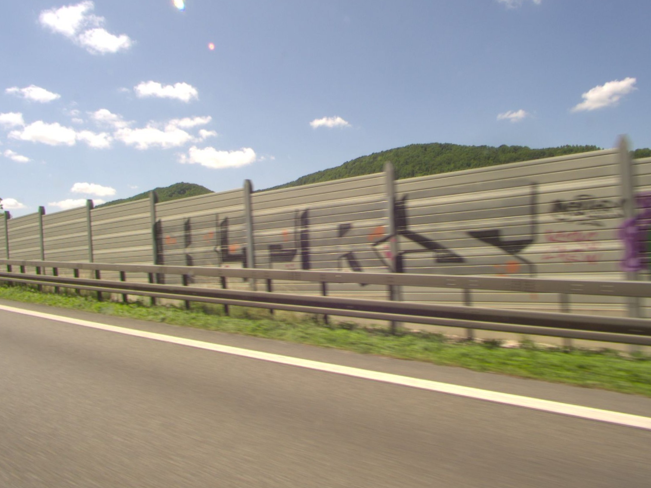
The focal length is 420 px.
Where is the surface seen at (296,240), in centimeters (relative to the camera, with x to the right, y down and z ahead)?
(-72, -8, 1025)

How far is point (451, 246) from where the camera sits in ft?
27.0

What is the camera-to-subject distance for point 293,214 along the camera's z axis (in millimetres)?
10258

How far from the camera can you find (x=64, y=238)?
16639 millimetres

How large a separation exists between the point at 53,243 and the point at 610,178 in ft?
61.9

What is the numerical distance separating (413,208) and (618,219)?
135 inches

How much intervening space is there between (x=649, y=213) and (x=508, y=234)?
6.72ft

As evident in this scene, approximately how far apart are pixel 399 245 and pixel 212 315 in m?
4.21

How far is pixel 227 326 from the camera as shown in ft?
27.0

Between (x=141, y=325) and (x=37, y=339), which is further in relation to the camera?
(x=141, y=325)

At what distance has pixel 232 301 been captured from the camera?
8.70 meters

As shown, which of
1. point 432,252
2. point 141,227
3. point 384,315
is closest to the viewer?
point 384,315

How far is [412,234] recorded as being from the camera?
8.64m

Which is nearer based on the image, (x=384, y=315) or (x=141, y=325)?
(x=384, y=315)

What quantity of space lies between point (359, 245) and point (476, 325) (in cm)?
369

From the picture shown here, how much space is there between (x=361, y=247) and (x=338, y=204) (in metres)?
1.13

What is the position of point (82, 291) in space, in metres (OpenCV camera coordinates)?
(-7.83, 1.46, 13.50)

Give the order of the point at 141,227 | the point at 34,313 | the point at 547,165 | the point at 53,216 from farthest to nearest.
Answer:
the point at 53,216 → the point at 141,227 → the point at 34,313 → the point at 547,165

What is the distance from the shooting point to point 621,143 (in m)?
6.76

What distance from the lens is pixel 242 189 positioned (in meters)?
11.2

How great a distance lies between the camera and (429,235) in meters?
8.46

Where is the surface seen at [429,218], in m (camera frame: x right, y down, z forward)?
(2.07, -0.48, 8.47)

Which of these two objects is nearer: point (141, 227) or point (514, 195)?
point (514, 195)
